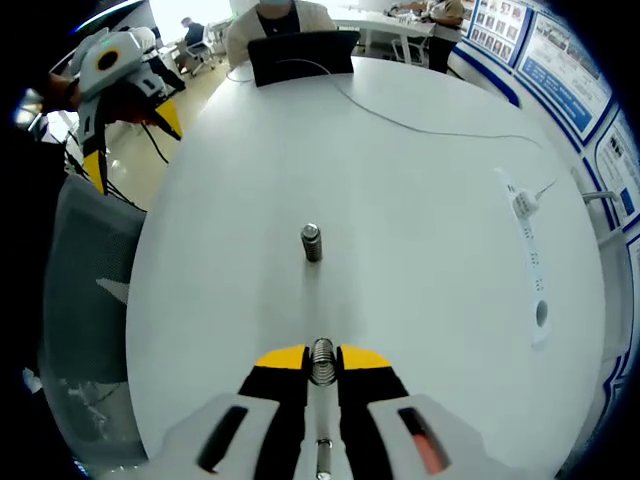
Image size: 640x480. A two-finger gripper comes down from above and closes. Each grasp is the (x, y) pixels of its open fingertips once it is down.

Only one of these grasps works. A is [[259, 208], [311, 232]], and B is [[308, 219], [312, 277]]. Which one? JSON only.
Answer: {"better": "B", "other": "finger_hits_object"}

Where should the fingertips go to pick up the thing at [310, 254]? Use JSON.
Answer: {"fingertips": [[298, 264], [326, 229]]}

